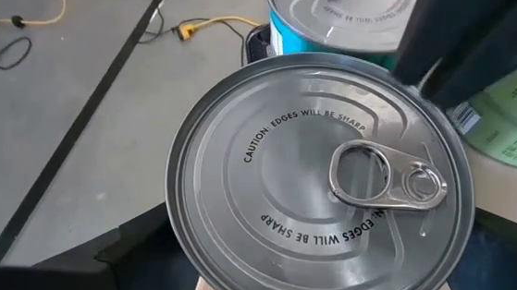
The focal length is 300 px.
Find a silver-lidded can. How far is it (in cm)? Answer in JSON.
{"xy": [320, 203], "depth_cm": 8.0}
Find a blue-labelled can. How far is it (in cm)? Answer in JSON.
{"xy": [343, 8], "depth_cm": 12.4}
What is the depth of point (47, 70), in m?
1.56
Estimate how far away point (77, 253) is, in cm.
6.2
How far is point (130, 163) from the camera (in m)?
1.30
